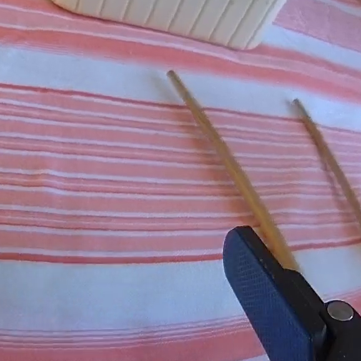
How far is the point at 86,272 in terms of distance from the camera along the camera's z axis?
13.3 centimetres

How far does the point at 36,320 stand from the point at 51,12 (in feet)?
0.554

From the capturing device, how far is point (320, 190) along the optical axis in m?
0.215

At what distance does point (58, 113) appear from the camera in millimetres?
163

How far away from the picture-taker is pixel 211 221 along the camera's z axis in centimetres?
17.0

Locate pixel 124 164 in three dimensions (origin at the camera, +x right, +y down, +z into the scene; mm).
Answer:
(-24, -7, 165)

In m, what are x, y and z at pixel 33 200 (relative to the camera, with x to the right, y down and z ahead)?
(-0.055, 0.008, 0.138)

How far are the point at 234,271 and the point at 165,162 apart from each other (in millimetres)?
74

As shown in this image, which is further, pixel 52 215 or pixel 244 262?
pixel 52 215

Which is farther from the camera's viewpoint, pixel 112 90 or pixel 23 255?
pixel 112 90

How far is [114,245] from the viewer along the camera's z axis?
0.144 metres

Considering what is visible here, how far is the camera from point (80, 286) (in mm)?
130

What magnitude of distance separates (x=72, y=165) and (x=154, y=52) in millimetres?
96

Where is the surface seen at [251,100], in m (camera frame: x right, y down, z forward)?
(0.044, -0.046, 0.229)

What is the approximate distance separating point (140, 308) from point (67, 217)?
44mm

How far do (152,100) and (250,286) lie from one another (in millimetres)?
117

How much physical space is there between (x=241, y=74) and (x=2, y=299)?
0.625 ft

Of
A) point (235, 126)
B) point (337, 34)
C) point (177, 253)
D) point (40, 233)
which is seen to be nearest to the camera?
point (40, 233)

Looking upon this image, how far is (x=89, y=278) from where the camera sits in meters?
0.133

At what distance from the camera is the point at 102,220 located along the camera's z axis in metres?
0.147

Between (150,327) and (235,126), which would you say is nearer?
(150,327)

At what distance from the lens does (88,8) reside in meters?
0.205

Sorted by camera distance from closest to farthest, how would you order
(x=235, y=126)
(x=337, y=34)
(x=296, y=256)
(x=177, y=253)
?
(x=177, y=253) → (x=296, y=256) → (x=235, y=126) → (x=337, y=34)
